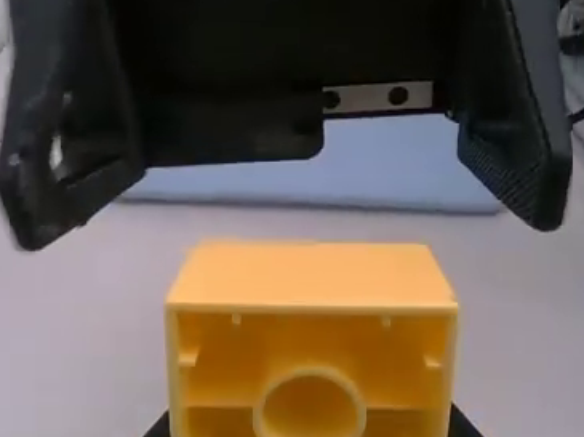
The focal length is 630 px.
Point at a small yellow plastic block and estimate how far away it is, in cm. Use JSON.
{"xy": [311, 351], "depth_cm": 6.9}
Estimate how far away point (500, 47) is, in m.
0.118
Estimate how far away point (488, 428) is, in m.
0.376
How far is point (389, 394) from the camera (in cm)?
7.1
